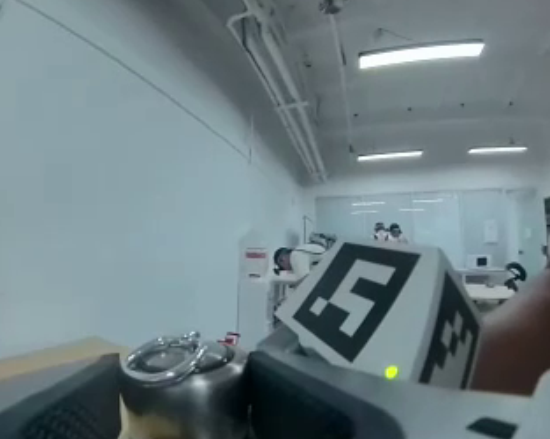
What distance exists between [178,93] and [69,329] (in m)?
1.673

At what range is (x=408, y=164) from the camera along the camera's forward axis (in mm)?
6269

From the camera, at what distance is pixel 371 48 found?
3.391m

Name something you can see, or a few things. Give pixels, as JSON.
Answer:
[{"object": "steel lid", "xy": [181, 401]}]

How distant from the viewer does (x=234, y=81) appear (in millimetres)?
2855

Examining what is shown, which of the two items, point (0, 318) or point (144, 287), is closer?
point (0, 318)

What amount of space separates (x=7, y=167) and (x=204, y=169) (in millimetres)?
1513

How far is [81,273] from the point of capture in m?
0.916

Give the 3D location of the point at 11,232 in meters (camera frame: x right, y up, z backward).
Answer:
(-0.889, -0.048, -0.618)

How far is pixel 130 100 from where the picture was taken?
1253 millimetres

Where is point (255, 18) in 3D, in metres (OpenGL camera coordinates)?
(-0.051, 1.627, -1.901)

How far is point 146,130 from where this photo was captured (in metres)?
1.386

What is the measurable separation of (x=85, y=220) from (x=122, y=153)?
0.428 meters

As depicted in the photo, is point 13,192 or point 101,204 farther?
point 101,204

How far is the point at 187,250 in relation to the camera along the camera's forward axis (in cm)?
176.2

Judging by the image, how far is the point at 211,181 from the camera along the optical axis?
85.31 inches

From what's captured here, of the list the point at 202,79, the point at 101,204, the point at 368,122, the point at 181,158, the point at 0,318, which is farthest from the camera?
the point at 368,122

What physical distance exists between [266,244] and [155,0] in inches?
96.06
